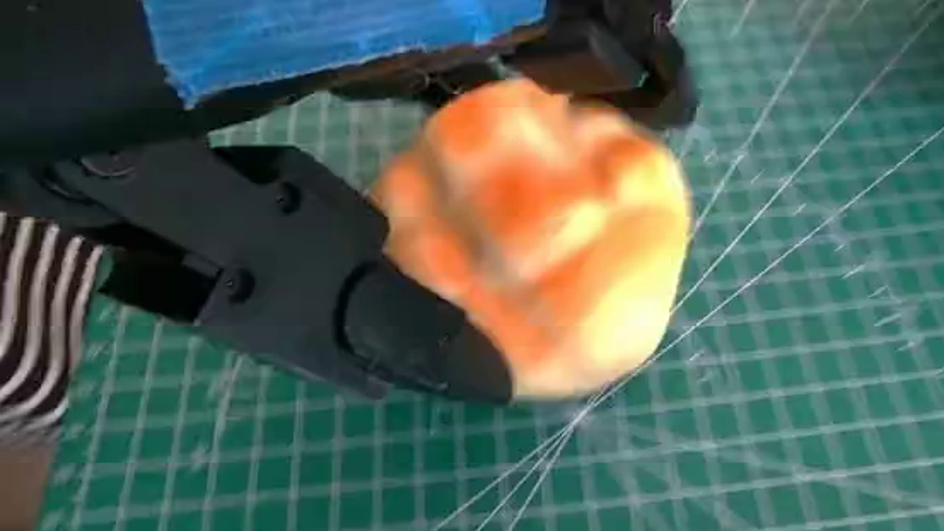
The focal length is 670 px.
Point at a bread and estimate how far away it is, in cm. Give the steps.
Pixel: (533, 205)
Opposite edges: (444, 108), (655, 345)
Apparent span = sqrt((655 - 444)^2 + (345 - 108)^2) = 317 px
True span: about 6.0 cm
Distance from the camera = focal length * true span / apparent span = 670 * 6.0 / 317 = 12.7 cm
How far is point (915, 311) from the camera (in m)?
0.167
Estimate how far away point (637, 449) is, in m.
0.150
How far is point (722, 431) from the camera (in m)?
0.152
